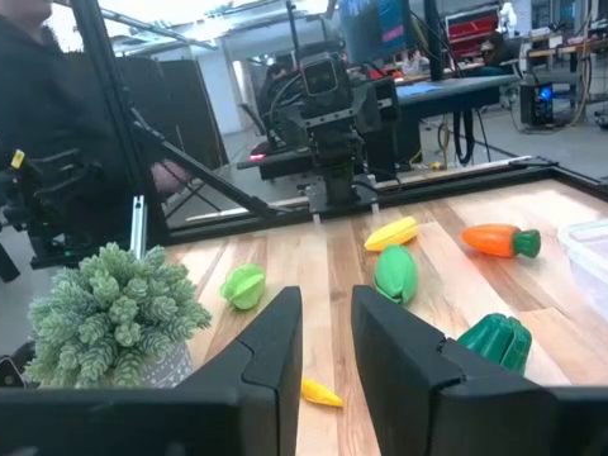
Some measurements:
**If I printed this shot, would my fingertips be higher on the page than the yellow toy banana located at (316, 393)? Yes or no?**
yes

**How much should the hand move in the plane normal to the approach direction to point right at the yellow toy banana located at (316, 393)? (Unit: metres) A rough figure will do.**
right 0.01 m, down 0.19 m

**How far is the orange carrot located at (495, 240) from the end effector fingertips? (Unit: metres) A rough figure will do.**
~0.44 m

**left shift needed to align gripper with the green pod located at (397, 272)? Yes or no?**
no

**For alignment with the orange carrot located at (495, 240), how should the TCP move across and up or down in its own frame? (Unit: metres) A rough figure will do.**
right 0.23 m, down 0.12 m

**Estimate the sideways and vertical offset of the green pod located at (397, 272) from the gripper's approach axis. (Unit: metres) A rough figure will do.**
right 0.11 m, down 0.14 m

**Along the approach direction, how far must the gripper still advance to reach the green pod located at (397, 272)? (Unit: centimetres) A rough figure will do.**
~30 cm

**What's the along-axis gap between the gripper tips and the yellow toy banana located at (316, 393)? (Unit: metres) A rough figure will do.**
~0.17 m

